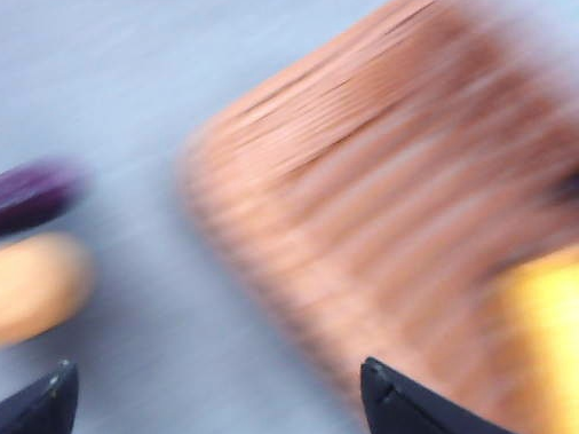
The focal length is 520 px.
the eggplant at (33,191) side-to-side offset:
left by 137 millimetres
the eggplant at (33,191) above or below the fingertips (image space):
above
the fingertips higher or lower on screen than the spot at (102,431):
higher
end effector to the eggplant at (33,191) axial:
261 millimetres
